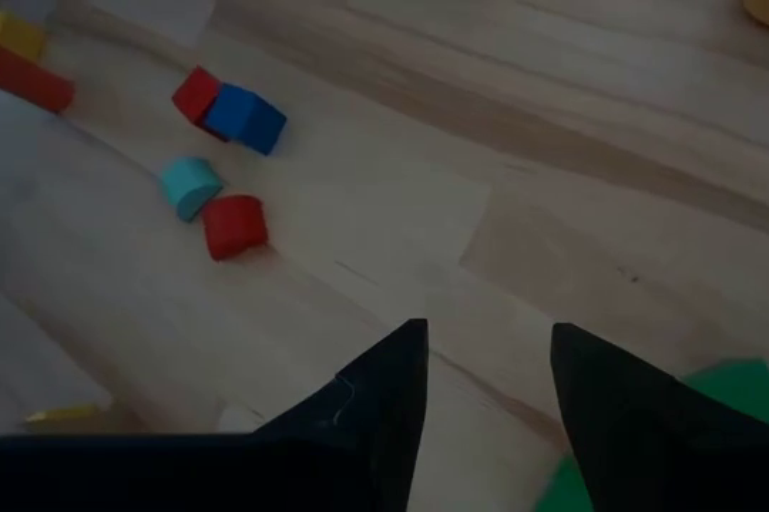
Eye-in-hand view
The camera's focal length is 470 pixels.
Question: To point my fingers straight at the blue cube at <245, 120>, up or down in my image?
Answer: up

Question: The blue cube at <245, 120> sits on which side of the fingers, left or right?
Answer: left

Question: Estimate the vertical offset, in the gripper's own frame, from the end-effector axis to the green block at <736, 383>.
Answer: 2.1 in down

Question: Along the gripper's pointing direction, how far is the fingertip plane from the green block at <736, 383>?
Answer: 2.2 in

Question: how far in front of the tool tip is the small red block at <234, 212>, along the approach
Answer: 7.0 in

Question: Left or right of the claw is the small red block at <234, 212>?
Answer: left

Question: Does the green block at <736, 383> appear on the left or right relative to the tool tip?
Answer: right

